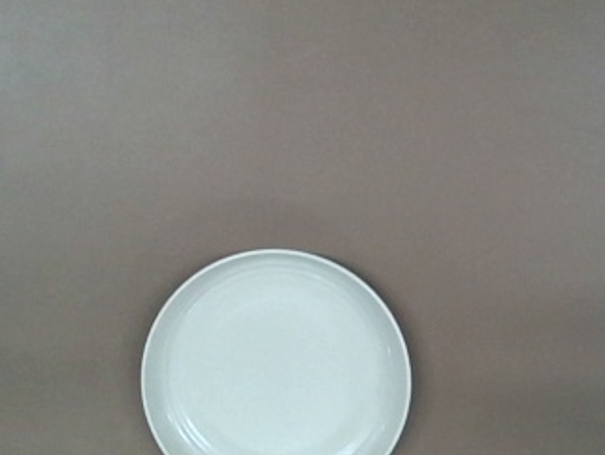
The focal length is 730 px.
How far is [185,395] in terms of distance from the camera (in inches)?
22.03

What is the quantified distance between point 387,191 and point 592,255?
0.524 ft

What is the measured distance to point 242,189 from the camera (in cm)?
54.8

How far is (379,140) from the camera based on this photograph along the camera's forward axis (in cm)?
53.6

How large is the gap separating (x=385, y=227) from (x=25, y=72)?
29.3 centimetres

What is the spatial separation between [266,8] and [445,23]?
131mm

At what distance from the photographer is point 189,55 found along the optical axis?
0.541 m

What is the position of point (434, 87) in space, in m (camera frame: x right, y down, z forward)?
(0.097, -0.102, 0.529)

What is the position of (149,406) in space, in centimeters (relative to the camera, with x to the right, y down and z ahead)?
(-11.2, 13.2, 54.7)

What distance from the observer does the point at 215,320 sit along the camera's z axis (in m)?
0.553

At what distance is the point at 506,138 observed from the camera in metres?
0.528

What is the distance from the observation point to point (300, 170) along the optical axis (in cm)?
54.3

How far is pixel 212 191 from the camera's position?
0.550 m

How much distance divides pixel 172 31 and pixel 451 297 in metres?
0.286

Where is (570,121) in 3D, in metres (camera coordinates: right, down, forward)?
(0.196, -0.077, 0.523)

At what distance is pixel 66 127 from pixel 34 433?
0.787 ft

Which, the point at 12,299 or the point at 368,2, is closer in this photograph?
the point at 368,2

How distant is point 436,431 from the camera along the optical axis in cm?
55.4

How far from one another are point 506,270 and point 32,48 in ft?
1.280

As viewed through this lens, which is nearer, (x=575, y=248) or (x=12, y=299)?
(x=575, y=248)

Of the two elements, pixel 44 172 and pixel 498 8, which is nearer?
pixel 498 8
